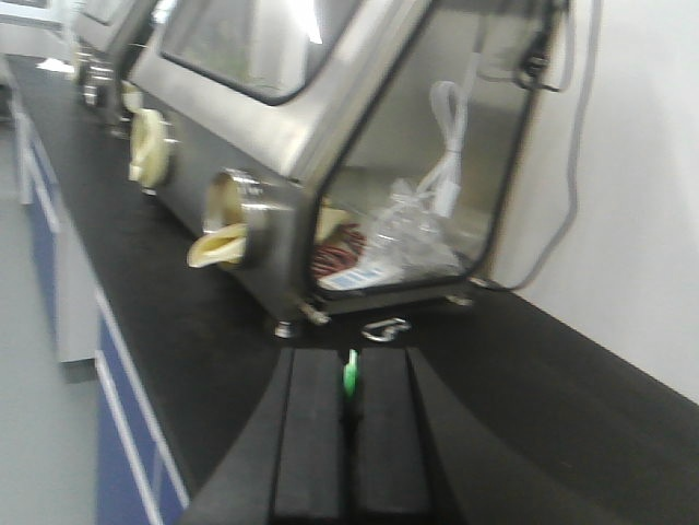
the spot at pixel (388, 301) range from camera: 0.852 metres.
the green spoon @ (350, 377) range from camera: 0.110 metres.
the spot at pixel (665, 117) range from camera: 0.844 metres.
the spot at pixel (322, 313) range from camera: 0.734 metres.
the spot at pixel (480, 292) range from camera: 1.064 metres.
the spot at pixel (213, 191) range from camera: 0.827 metres.
